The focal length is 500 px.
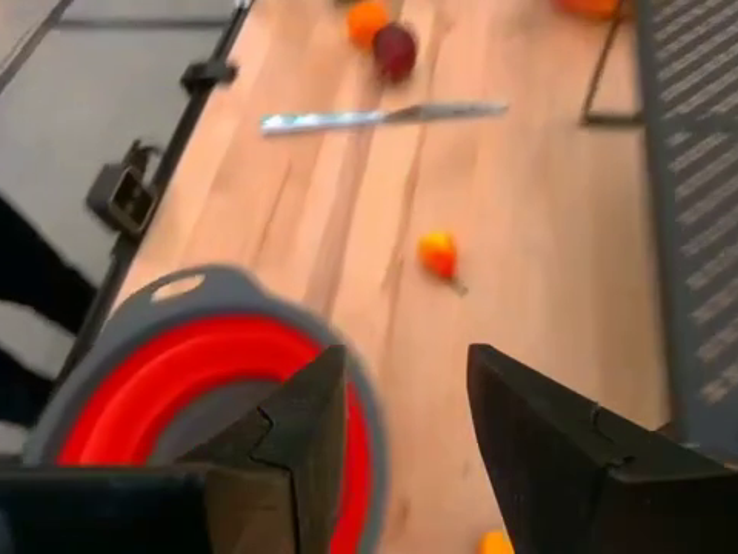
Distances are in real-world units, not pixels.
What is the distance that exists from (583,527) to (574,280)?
1.081ft

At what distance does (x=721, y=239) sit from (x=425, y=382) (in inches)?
7.57

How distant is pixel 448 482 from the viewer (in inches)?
12.20

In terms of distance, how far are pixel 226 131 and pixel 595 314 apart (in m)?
0.374

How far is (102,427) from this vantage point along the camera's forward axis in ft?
0.952

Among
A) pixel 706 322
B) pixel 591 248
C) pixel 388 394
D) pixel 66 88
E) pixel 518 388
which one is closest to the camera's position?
pixel 518 388

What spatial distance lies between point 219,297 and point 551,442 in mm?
262

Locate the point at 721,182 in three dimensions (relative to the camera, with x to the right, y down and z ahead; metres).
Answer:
(0.162, -0.044, 0.230)

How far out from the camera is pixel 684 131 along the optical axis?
24.6cm

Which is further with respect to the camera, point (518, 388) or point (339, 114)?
point (339, 114)

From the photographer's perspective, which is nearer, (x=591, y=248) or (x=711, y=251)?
(x=711, y=251)

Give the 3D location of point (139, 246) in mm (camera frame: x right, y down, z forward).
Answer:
(-204, -27, 432)

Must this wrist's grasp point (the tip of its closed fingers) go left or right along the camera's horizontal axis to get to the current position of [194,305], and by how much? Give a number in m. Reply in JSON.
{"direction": "left", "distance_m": 0.116}

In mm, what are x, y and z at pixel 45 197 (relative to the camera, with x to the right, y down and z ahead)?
(-1154, -282, 1725)

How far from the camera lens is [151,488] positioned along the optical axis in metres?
0.034

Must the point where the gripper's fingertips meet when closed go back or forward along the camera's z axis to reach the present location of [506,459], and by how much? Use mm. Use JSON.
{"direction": "back", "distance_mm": 25}

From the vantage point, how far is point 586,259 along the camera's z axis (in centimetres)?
37.3

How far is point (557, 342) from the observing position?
345mm

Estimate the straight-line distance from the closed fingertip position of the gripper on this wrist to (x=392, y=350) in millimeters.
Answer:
250

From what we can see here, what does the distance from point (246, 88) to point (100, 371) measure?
0.343 m

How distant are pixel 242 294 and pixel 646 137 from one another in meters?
0.237

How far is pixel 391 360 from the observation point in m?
0.353

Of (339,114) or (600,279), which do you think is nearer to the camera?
(600,279)

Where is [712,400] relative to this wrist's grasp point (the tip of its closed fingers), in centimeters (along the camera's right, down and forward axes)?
(12.0, 2.7, 7.6)

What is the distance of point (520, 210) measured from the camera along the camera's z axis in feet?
1.318

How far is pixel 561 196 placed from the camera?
402 mm

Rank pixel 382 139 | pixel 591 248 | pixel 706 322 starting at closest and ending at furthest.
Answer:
pixel 706 322, pixel 591 248, pixel 382 139
